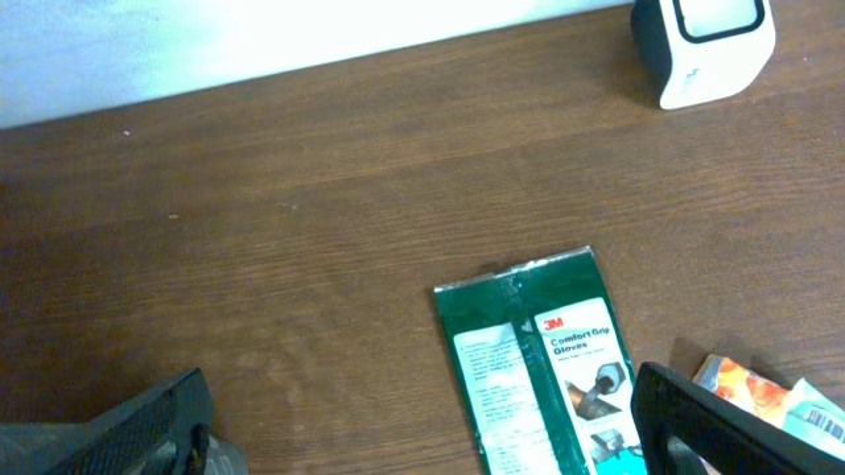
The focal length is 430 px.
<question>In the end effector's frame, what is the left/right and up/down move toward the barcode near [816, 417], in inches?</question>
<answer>Go 11 inches to the right and 7 inches down.</answer>
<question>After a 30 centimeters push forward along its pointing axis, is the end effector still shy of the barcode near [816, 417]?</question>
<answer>no</answer>
